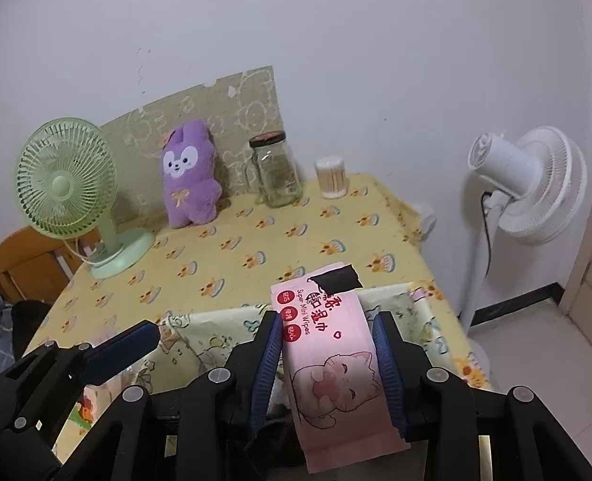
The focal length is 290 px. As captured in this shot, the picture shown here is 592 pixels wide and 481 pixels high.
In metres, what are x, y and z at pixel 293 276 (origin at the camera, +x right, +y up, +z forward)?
(-0.004, -0.047, 0.384)

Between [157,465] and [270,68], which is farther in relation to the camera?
[270,68]

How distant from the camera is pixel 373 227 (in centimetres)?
44.4

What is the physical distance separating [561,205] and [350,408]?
0.574 metres

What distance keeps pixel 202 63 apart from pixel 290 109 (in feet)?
0.751

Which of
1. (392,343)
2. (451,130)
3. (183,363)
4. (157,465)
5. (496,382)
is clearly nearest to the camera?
(157,465)

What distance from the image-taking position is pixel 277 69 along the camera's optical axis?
0.551 metres

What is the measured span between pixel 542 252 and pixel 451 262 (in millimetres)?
446

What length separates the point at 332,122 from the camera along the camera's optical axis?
61.2cm

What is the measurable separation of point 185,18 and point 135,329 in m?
0.652

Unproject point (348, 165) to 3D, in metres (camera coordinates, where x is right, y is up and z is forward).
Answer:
(0.120, 0.176, 0.663)

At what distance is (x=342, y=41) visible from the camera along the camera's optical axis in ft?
1.690

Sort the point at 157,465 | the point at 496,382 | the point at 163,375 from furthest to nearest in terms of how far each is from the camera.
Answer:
the point at 496,382 > the point at 163,375 > the point at 157,465

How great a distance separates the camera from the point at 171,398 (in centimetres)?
7.3

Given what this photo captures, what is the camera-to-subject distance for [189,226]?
2.010ft

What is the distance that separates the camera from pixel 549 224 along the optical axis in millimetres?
412

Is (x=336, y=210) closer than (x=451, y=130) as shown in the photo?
Yes

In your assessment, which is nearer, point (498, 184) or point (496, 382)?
point (498, 184)

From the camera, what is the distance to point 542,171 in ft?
1.446

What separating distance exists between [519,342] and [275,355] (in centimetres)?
123.1

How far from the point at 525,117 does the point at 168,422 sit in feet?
3.006

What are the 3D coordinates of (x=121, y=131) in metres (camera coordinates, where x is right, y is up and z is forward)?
(-0.441, 0.268, 0.598)

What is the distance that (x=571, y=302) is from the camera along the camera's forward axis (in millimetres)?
811
